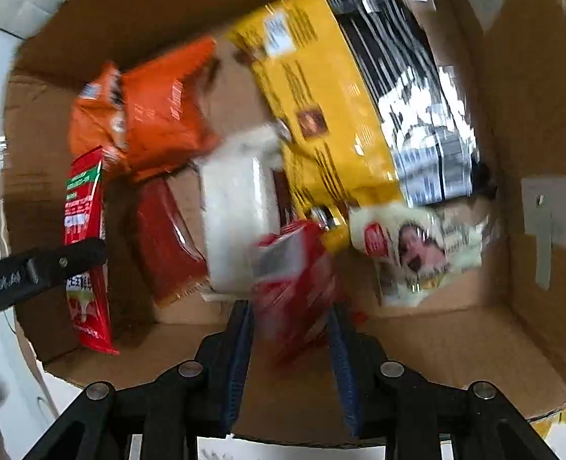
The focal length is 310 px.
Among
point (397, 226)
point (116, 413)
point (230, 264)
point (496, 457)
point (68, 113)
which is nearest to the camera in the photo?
point (496, 457)

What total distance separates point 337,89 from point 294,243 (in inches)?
3.06

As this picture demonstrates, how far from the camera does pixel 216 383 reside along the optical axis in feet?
0.25

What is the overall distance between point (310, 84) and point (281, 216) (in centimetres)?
7.6

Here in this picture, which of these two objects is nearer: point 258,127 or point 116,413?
point 116,413

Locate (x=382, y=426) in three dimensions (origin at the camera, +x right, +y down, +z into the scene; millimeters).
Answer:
(24, 48, 62)

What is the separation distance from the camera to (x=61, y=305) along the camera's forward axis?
0.20 meters

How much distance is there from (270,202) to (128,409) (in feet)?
0.43

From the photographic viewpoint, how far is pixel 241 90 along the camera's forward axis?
0.20 m

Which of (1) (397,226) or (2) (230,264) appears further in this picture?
(2) (230,264)

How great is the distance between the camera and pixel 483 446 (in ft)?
0.15

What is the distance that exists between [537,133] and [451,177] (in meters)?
0.05

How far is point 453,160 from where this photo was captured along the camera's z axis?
13.0 centimetres

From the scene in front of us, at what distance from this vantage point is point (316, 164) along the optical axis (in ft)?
0.50

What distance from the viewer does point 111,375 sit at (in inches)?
6.57

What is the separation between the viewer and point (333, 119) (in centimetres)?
14.3

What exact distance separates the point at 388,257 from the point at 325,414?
8.3 cm

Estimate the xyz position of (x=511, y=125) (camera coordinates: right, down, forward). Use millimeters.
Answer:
(123, -57, 129)

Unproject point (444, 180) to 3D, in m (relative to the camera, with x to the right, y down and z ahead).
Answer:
(0.078, -0.024, 0.136)

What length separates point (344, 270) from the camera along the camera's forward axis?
0.19 meters

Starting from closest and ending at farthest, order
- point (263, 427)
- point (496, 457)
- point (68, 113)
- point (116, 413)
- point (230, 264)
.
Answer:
point (496, 457) → point (116, 413) → point (263, 427) → point (230, 264) → point (68, 113)

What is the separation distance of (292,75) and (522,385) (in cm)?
18.5

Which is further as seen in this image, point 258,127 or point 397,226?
point 258,127
